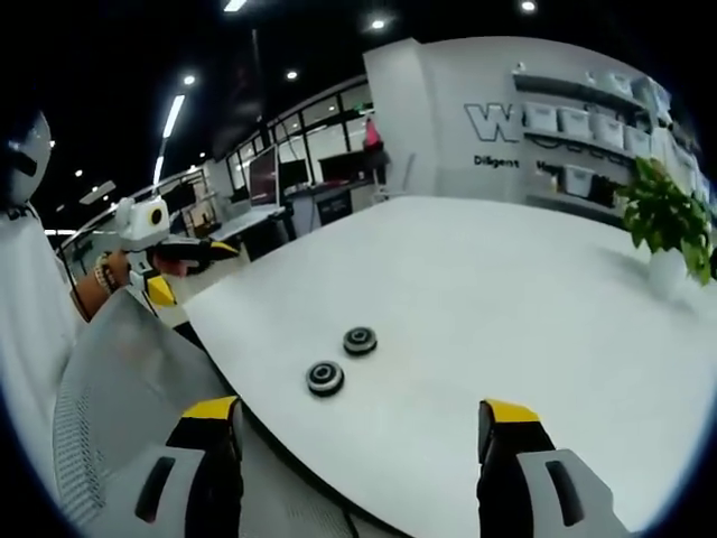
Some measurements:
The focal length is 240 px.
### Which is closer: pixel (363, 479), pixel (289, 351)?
Pixel (363, 479).

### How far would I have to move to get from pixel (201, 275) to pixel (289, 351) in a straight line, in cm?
337.8 centimeters.

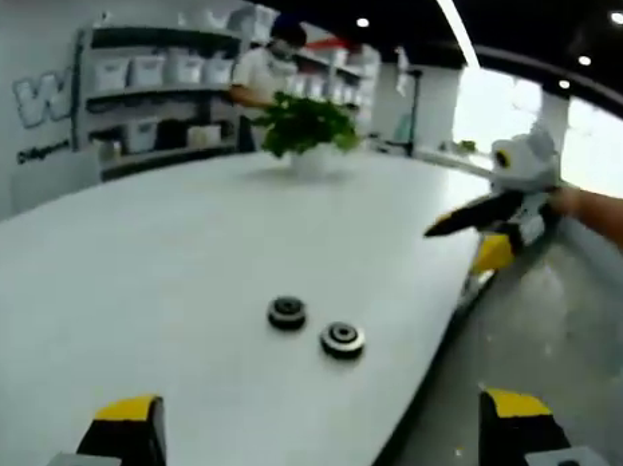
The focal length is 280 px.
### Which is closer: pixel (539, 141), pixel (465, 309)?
Pixel (539, 141).

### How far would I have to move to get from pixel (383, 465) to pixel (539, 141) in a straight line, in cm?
33.7 centimeters.

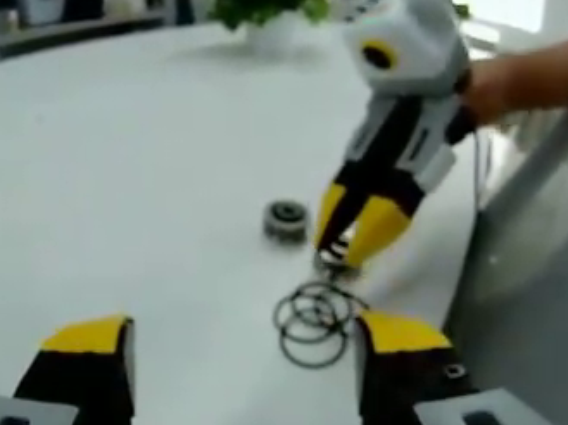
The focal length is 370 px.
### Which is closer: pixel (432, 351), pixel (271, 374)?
Pixel (432, 351).

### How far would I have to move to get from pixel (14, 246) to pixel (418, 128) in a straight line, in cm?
33.3 centimeters.

